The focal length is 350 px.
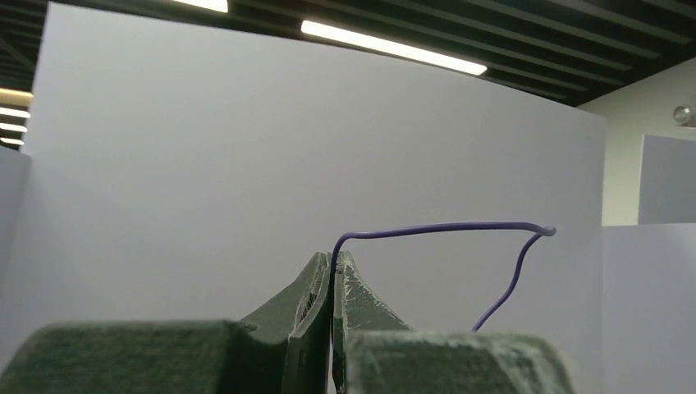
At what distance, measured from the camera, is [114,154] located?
0.62 m

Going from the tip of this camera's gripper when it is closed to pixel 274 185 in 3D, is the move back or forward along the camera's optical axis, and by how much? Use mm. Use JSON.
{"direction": "forward", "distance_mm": 525}

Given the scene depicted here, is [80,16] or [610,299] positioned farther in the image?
[610,299]

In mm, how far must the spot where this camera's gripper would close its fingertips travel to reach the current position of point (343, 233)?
548

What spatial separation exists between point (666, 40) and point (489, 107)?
2185mm

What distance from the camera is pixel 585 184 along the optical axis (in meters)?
0.82

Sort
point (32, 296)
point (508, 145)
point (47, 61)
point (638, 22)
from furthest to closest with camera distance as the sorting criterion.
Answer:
1. point (638, 22)
2. point (508, 145)
3. point (47, 61)
4. point (32, 296)

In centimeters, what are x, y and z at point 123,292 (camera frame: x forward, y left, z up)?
(60.5, 39.8, -16.0)

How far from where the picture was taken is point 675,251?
0.72 meters

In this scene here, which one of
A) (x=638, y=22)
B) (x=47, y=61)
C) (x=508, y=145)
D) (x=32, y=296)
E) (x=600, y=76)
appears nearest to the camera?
(x=32, y=296)

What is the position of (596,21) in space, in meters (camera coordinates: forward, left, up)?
(2.015, -1.405, 1.032)

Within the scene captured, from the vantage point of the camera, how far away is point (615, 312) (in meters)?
0.80

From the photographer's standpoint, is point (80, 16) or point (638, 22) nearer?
point (80, 16)

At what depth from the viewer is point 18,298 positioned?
57.0 centimetres

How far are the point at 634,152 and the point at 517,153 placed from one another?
220.7 cm

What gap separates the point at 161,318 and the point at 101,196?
0.24 m

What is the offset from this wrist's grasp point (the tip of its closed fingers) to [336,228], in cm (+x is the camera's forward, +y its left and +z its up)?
(54.4, 2.6, -3.0)

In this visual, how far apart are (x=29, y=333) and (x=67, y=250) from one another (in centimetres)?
13.9

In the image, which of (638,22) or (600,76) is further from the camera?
(600,76)

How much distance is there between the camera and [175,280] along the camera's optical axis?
2.052 ft

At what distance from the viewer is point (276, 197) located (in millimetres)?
672

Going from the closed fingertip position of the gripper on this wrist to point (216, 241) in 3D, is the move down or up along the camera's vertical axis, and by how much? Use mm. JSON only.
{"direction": "down", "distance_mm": 51}

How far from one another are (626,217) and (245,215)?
2658mm

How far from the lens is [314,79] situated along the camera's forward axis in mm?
702

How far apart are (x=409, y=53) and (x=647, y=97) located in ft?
5.32

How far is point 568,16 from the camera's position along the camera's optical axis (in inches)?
76.87

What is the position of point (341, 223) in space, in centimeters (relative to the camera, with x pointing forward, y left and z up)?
(69.5, 2.2, -4.6)
